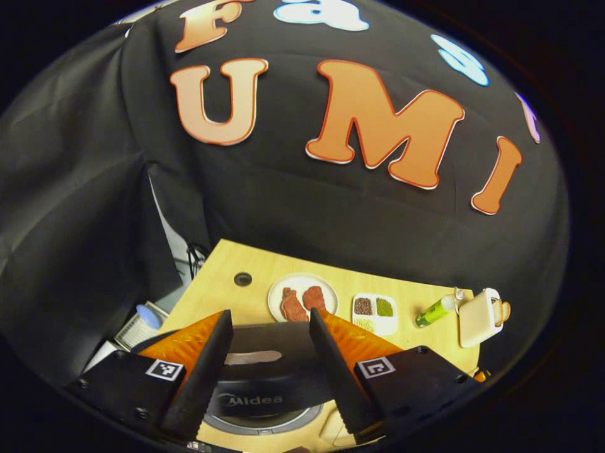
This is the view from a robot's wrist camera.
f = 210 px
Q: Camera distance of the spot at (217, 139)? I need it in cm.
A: It's 54 cm away.
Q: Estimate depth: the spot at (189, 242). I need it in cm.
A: The depth is 103 cm.
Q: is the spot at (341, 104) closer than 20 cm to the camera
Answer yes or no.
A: no
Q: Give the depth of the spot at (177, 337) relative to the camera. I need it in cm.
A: Roughly 9 cm.
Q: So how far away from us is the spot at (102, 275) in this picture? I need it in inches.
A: It's about 19 in away.
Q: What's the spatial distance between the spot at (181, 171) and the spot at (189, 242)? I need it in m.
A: They're about 0.51 m apart.
